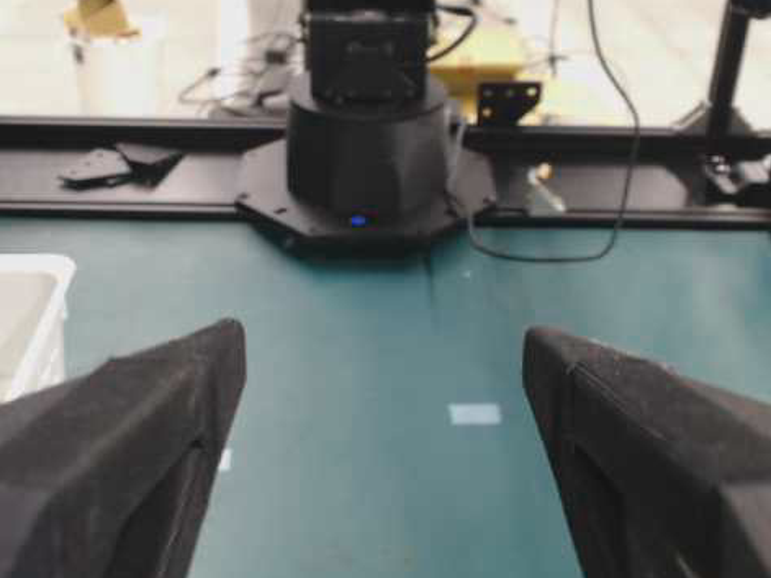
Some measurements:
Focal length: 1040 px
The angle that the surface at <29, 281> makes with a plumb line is 2°.
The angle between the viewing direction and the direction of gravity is 59°.
